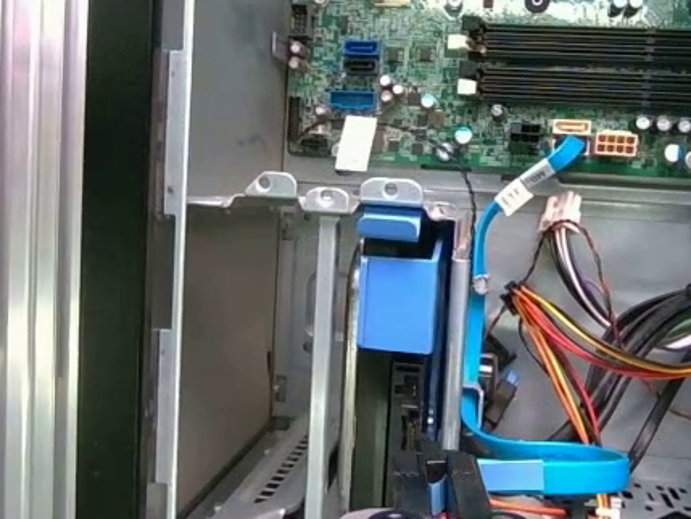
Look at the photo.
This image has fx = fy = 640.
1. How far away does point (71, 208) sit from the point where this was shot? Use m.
0.375 m
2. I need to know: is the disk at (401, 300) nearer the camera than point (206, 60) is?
yep
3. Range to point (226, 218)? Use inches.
10.6 in
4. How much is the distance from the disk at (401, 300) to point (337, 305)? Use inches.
0.9 in
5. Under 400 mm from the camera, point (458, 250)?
yep
